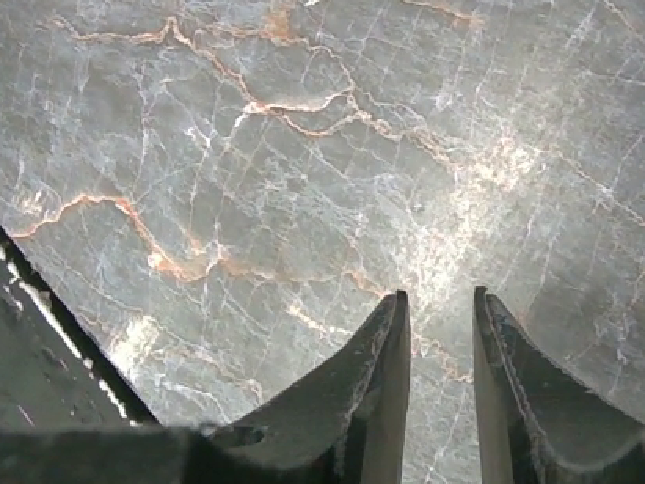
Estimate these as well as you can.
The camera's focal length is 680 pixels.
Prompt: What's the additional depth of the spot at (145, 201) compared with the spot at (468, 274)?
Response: about 6.7 centimeters

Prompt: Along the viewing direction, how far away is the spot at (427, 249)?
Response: about 19.8 centimeters

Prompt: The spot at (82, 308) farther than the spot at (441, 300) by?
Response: about 7.9 centimeters

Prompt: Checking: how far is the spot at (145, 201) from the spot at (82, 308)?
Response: about 5.0 centimeters

